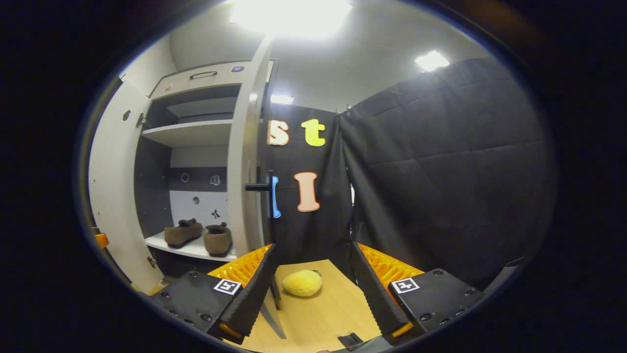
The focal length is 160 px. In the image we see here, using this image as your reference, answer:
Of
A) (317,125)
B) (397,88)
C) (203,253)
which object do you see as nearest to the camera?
(203,253)

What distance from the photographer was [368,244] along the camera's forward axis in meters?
0.945

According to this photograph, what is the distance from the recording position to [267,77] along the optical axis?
0.402m

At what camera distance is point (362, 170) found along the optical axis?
104.5cm

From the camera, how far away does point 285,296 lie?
1.610ft

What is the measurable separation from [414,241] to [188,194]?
1.162m

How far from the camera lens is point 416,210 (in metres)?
0.660

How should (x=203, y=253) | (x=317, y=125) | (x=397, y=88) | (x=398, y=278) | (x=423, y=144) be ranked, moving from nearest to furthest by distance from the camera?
(x=398, y=278) → (x=203, y=253) → (x=423, y=144) → (x=397, y=88) → (x=317, y=125)

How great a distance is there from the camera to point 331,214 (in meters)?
1.092

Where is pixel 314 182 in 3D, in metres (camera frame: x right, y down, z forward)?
(0.000, 0.020, 1.088)

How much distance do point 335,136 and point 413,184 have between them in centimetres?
77.8

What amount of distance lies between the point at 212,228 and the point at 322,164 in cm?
87.3

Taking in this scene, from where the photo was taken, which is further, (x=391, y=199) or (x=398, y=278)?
(x=391, y=199)

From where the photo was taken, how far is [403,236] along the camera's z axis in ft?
2.366

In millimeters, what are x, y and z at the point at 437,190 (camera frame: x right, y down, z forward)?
(573, 57, 568)

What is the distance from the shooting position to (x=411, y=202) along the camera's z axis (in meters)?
0.683

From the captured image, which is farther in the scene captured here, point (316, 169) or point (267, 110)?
point (316, 169)

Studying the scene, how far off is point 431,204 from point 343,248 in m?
0.749

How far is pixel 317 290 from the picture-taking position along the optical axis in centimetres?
50.4

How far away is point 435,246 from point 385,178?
0.526 metres

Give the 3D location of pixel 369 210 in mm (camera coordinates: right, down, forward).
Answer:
(344, 219, 936)

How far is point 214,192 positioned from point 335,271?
81.0 centimetres
